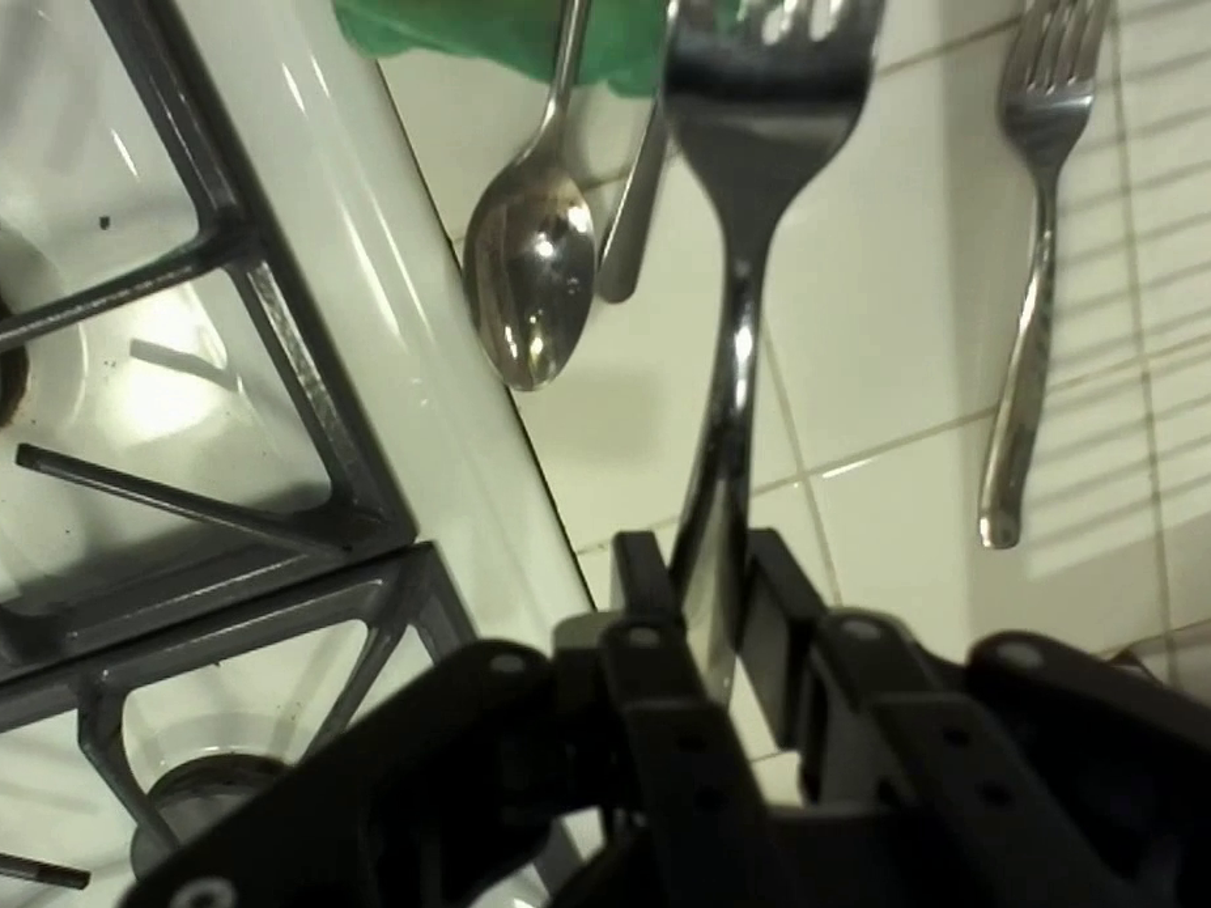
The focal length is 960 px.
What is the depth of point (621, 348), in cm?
29.4
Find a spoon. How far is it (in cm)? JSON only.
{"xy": [527, 259], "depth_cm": 27.0}
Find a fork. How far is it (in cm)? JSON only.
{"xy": [1044, 80], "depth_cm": 26.2}
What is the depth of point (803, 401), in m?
0.304
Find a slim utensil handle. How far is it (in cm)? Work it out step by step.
Pixel: (1032, 344)
Edges: (994, 547), (1056, 187)
Apparent size = sqrt((1056 - 994)**2 + (547 - 187)**2) = 365 px
Actual size ~ 11.7 cm
Depth = focal length * actual size / apparent size = 960 * 11.7 / 365 = 30.8 cm
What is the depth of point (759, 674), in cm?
14.8
